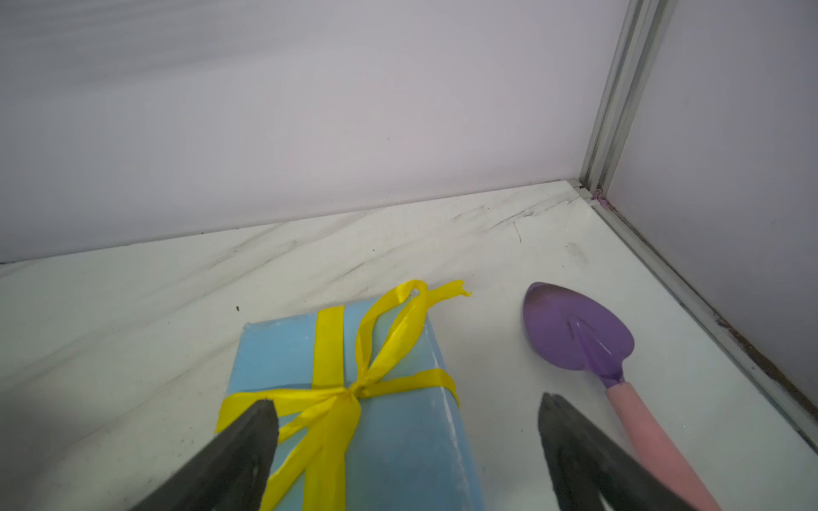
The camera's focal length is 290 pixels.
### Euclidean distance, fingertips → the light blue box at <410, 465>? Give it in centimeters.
6.0

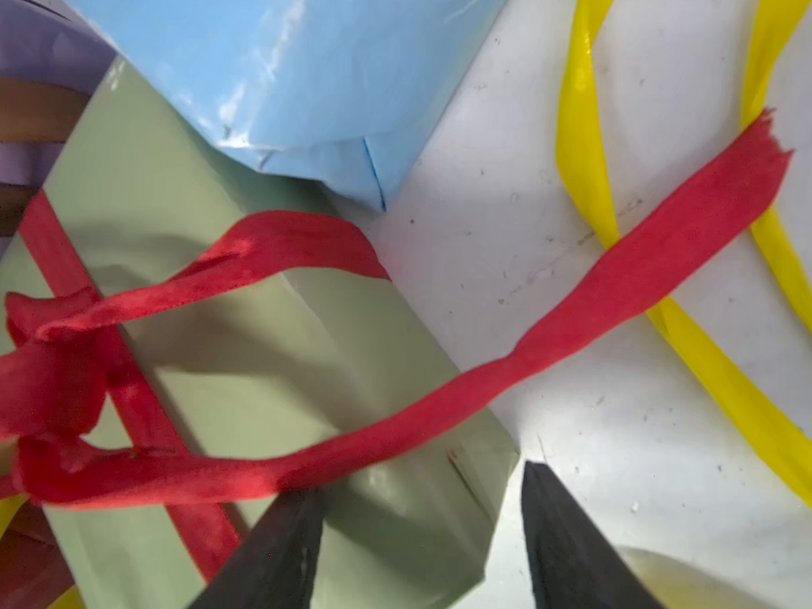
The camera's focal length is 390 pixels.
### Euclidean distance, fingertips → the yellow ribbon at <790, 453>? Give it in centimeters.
10.5

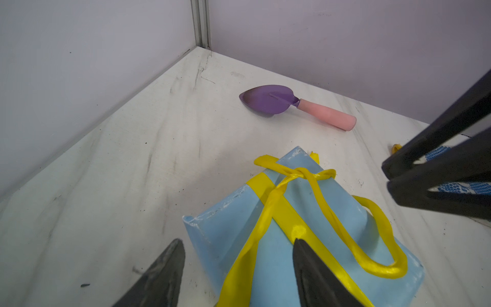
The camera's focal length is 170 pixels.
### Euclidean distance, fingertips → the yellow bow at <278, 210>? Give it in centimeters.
5.5

